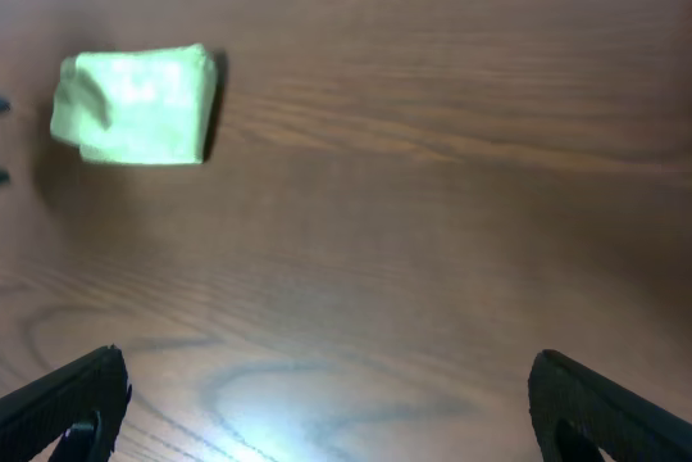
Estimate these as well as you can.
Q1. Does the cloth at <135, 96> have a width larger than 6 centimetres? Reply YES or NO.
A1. YES

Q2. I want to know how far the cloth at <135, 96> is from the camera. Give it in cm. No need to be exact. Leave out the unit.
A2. 40

